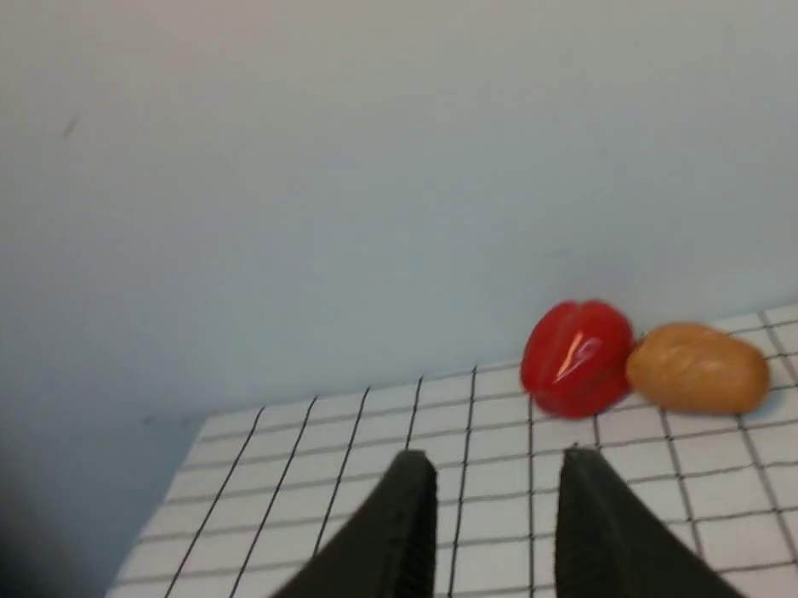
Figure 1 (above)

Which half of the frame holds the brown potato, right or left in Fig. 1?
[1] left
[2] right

2

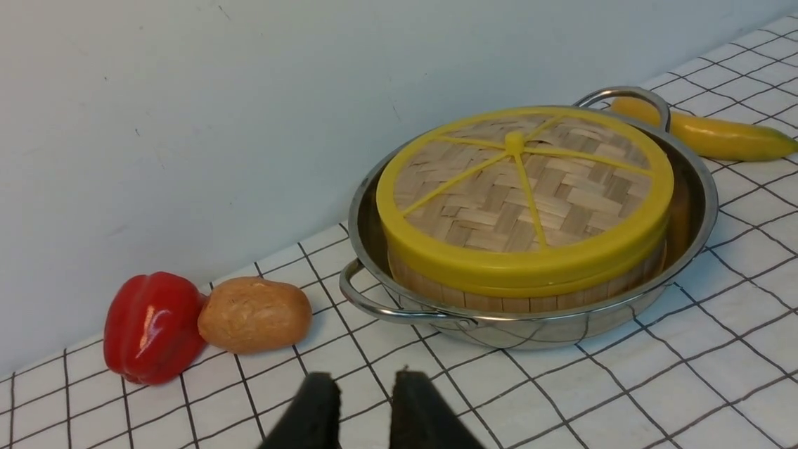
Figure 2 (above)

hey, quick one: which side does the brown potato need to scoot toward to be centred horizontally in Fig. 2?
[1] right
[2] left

1

